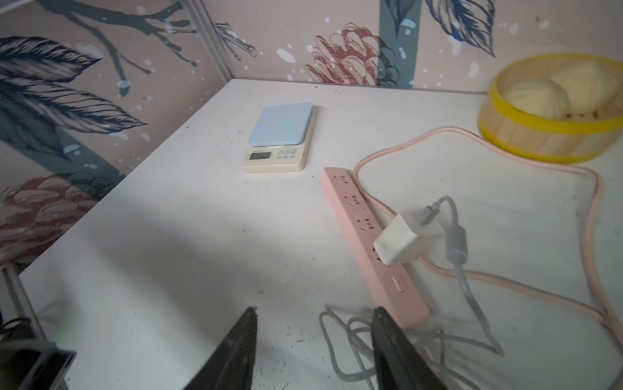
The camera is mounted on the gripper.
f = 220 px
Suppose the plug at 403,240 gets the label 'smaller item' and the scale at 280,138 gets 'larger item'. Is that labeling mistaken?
No.
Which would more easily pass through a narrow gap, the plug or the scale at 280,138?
The plug.
